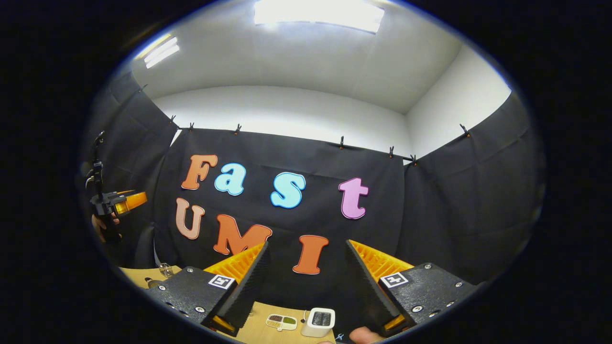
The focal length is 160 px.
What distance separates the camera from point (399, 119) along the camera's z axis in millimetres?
1574

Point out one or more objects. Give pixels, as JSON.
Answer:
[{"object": "white toaster", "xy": [320, 322]}, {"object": "divided dish", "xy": [280, 321]}, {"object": "small glass jar", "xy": [166, 270]}]

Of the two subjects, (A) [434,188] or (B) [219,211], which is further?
(B) [219,211]

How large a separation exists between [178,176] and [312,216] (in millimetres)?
859

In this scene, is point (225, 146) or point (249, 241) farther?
point (225, 146)

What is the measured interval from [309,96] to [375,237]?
1.75m

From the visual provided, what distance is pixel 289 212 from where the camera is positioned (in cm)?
68.3

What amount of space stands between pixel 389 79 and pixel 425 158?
50.83 inches

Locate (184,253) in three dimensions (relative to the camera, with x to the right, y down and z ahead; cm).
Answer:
(-68.6, 43.9, 63.5)

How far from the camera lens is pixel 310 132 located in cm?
148.5

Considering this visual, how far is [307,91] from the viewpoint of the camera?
1.58 m

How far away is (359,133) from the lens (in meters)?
1.51

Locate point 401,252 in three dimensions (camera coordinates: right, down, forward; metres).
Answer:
(0.467, 0.352, 0.576)

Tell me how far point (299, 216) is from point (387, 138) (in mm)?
1480

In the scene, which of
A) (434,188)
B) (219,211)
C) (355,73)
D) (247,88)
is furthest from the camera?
(247,88)

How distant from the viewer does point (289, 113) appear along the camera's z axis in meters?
1.50

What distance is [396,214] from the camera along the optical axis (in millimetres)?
646

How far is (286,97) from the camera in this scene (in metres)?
1.54
